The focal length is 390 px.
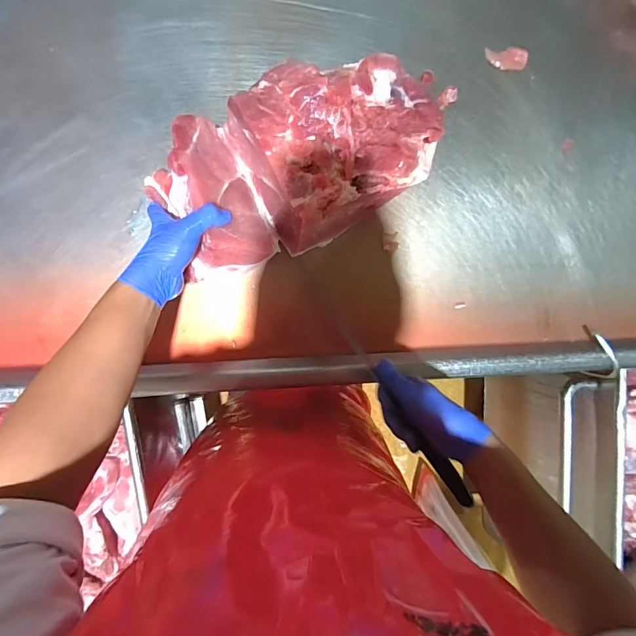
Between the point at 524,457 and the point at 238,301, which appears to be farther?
the point at 524,457

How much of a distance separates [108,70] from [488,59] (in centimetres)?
54.2

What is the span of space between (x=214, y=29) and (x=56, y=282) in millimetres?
414

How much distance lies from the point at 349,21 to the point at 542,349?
1.827 feet

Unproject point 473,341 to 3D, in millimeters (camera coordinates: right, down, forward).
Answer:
(235, 35, 586)

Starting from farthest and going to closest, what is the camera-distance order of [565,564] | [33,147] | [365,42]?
[365,42] > [33,147] > [565,564]

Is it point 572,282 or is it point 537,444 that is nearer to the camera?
point 572,282

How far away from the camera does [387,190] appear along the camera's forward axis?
1.646 ft

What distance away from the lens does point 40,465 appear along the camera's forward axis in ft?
0.977

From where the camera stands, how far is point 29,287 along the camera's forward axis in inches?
20.76

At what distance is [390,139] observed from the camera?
46.5 cm

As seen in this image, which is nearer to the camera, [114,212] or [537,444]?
[114,212]

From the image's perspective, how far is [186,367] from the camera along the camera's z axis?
650mm

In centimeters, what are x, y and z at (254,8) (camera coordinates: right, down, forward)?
(-8.9, -43.7, 54.9)

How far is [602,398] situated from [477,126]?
1.964 ft

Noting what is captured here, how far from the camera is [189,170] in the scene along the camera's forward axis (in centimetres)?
45.6

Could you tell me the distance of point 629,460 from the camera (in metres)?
1.088

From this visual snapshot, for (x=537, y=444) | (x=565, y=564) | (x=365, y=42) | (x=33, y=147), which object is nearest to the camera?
(x=565, y=564)

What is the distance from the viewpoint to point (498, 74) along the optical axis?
58.4 cm

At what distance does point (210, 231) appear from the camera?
0.442 meters

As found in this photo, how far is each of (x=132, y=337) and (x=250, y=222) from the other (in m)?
0.197

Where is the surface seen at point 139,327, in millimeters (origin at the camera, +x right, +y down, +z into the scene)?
(-181, 10, 394)

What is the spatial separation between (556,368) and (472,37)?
0.506 metres
